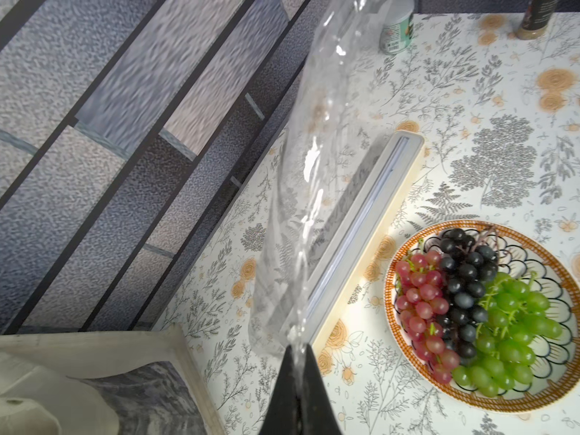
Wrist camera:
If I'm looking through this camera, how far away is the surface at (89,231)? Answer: Looks like 397 millimetres.
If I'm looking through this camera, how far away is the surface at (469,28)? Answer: Looks like 471 millimetres.
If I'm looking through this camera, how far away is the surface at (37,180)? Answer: Looks like 330 millimetres.
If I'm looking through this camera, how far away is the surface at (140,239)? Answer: Looks like 464 millimetres.
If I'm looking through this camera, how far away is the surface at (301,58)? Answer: Looks like 596 millimetres.
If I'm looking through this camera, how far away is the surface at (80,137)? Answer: Looks like 348 millimetres.
